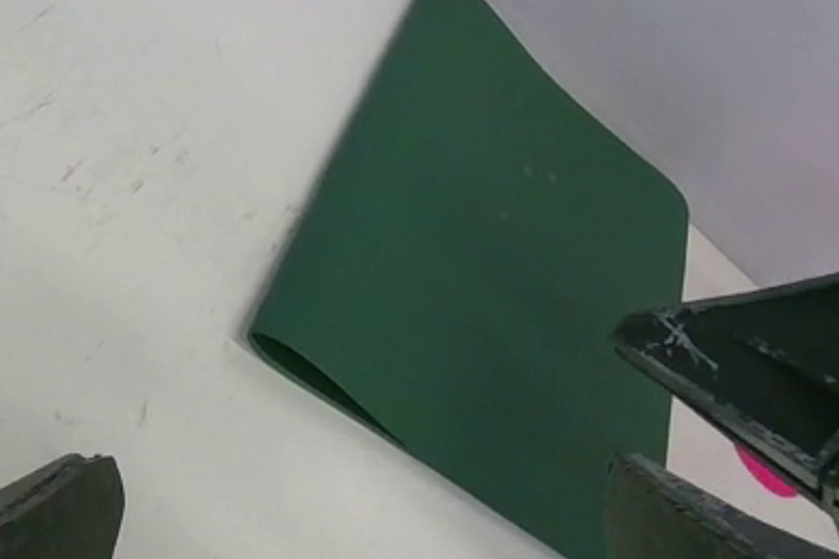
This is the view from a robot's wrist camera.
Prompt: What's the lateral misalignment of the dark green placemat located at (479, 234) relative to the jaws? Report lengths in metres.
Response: right 0.059 metres

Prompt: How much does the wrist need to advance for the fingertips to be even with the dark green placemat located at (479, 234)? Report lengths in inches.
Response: 9.5 inches

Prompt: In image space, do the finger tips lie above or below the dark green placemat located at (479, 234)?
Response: below

